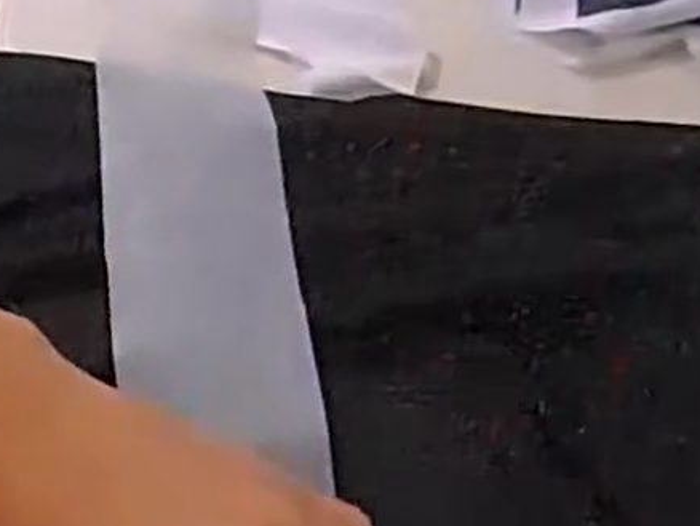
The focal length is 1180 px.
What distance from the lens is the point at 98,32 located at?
0.470 meters

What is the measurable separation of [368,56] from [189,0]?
77 mm

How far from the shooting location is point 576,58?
0.505 meters

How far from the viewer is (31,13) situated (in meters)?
0.472

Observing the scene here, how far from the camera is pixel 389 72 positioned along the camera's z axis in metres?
0.478

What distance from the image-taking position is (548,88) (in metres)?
0.491

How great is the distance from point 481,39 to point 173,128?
14.2cm

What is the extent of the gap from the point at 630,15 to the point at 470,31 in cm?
6.5

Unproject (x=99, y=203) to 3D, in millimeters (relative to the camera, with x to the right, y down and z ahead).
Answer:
(-90, -21, 419)

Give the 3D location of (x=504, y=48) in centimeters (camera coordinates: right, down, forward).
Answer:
(6.3, -8.9, 50.4)

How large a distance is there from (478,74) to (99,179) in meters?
0.164

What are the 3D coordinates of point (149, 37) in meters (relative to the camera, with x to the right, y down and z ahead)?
(-0.081, -0.092, 0.474)

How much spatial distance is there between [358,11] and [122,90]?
0.108 metres

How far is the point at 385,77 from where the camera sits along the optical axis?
47.7cm

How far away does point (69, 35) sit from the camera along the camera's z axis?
1.536 feet

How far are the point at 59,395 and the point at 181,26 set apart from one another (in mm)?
211

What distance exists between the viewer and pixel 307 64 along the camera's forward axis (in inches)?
18.83

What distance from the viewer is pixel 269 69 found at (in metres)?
0.475
